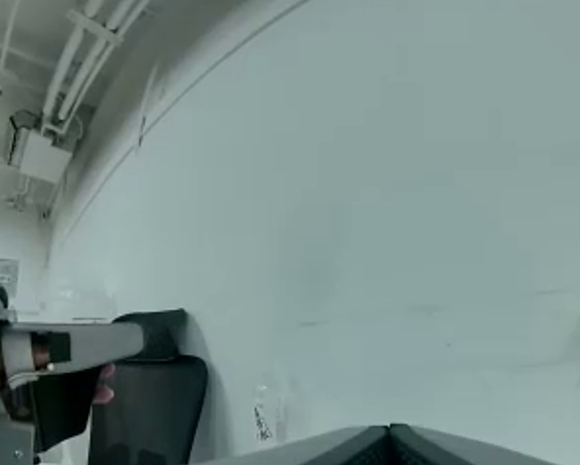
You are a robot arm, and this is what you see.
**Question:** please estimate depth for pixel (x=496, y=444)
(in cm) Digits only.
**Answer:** 30.2

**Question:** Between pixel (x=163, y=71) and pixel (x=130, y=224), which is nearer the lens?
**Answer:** pixel (x=130, y=224)

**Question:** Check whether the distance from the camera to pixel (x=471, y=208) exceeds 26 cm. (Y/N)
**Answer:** Y

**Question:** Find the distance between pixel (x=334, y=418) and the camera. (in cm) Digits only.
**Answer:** 51.8

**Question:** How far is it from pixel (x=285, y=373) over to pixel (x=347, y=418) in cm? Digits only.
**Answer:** 18.3

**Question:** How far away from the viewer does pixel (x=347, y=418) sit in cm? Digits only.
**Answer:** 49.7

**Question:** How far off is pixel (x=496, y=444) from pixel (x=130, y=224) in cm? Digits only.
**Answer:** 169.5

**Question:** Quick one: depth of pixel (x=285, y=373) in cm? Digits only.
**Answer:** 63.0

